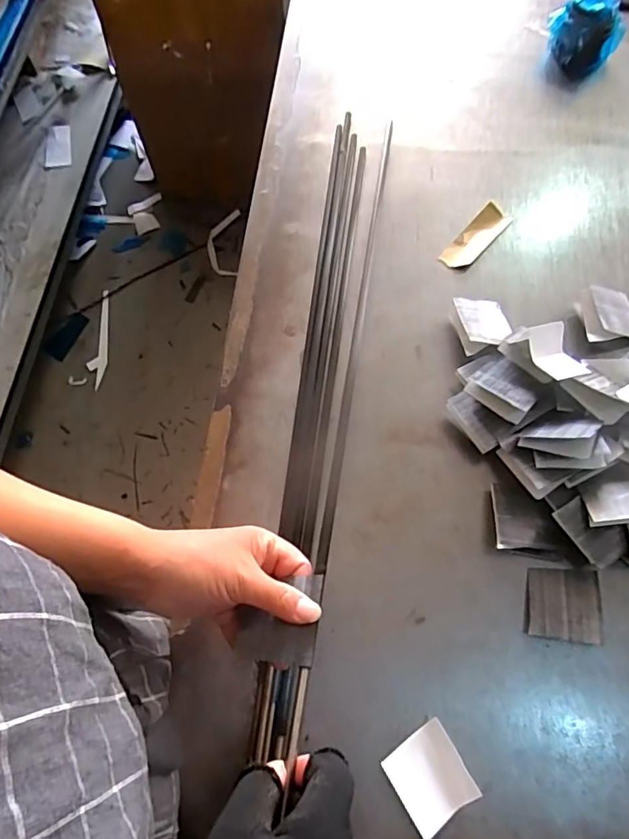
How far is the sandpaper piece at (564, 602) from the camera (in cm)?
41.9
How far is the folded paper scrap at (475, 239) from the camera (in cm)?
54.5
